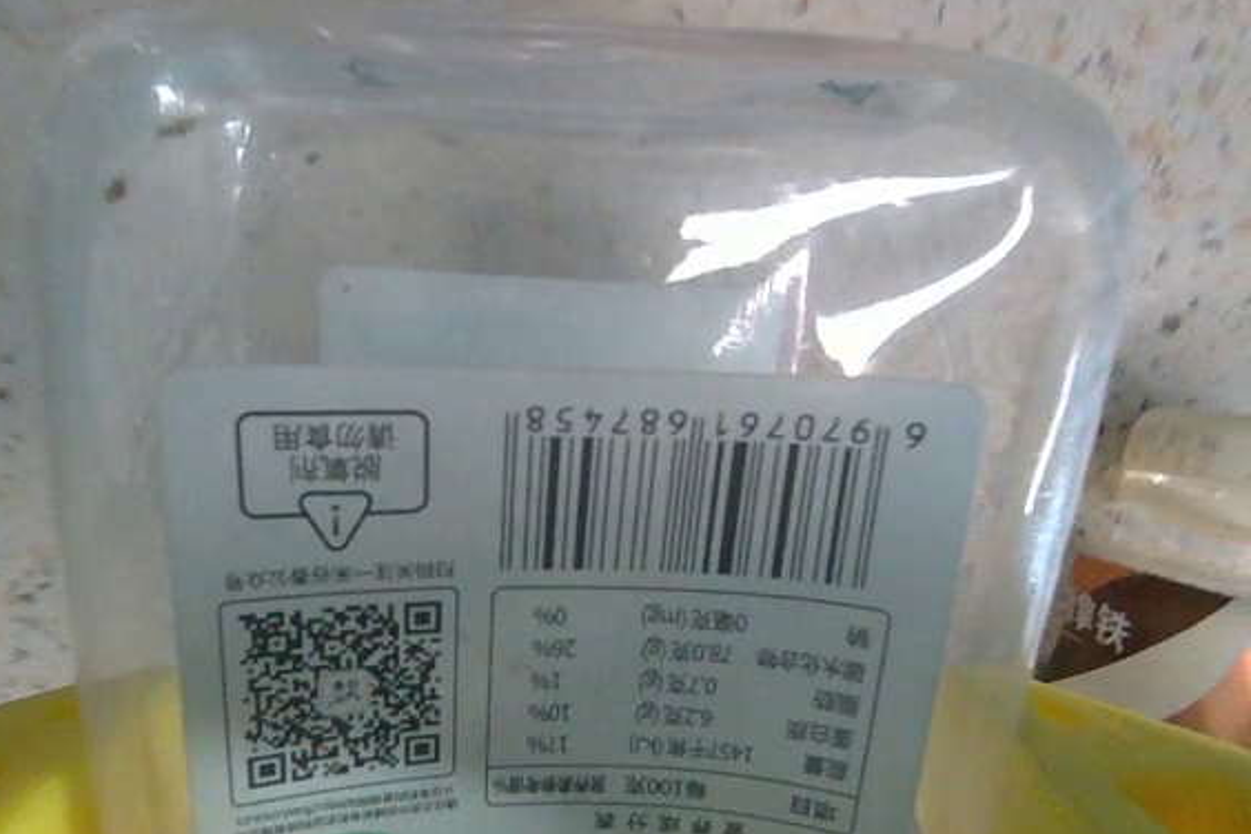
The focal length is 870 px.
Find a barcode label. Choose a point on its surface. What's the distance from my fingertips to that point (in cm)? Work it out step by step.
Where the fingertips would meet: at (552, 715), depth ≈ 9.3 cm
Barcode label: at (690, 500), depth ≈ 6.7 cm
Forward = object depth − fingertip depth = 6.7 − 9.3 = -2.6 cm
Right of the fingertips ≈ 1.0 cm
Down from the fingertips ≈ -2.6 cm
Total distance = √(forward² + right² + down²) = √((-2.6)² + 1.0² + (-2.6)²) = 3.8 cm
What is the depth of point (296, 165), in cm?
14.8
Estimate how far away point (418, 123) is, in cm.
14.9
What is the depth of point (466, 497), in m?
0.065
